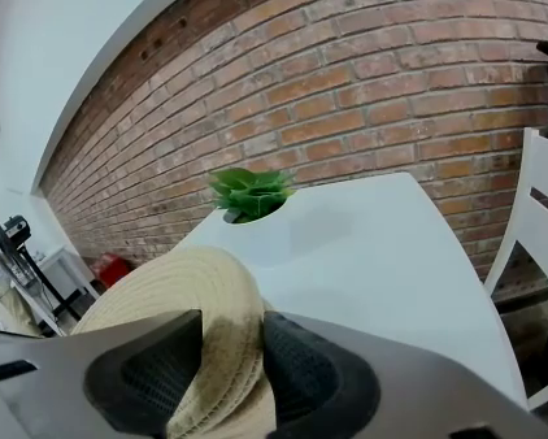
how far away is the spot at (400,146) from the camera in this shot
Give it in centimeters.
Roughly 48.7 cm.
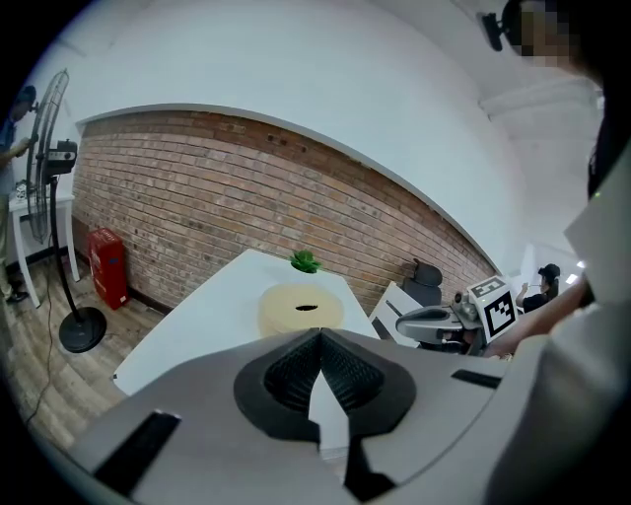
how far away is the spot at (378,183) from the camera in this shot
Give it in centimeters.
Roughly 83.8 cm.
